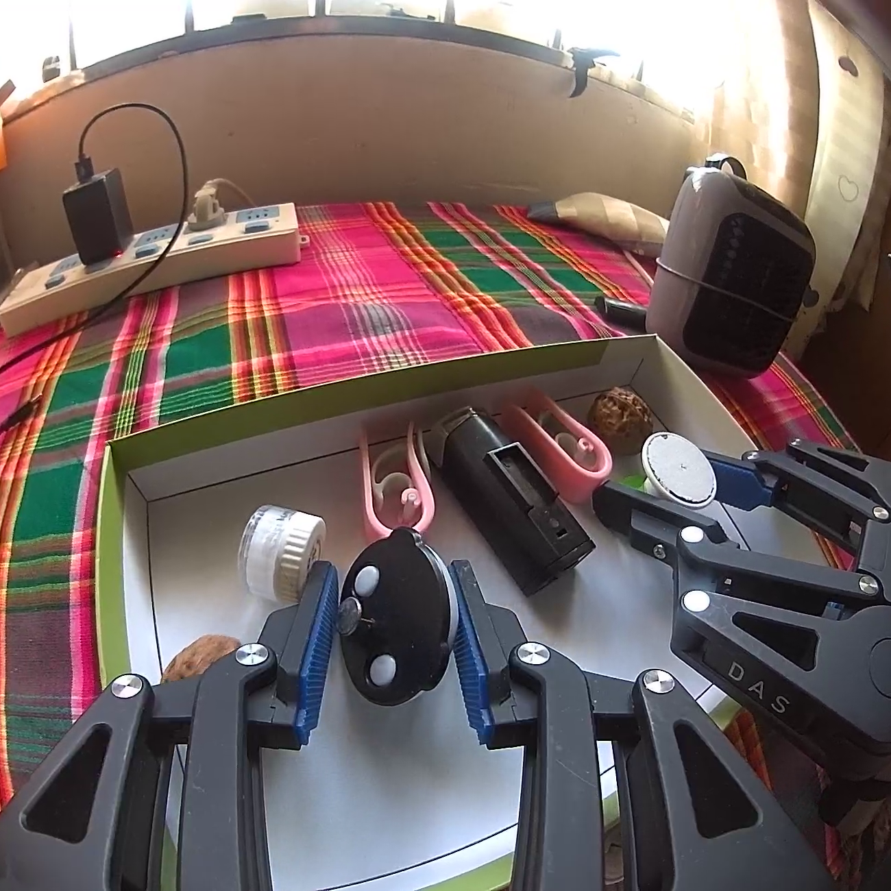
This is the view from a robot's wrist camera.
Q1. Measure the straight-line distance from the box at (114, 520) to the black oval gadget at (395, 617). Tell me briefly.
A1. About 8.6cm, straight-line.

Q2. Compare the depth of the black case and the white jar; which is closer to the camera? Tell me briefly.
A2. The white jar is the nearer one.

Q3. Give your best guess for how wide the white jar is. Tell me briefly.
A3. Somewhere near 2.0cm.

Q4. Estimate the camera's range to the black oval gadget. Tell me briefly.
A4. Roughly 10.1cm from the viewpoint.

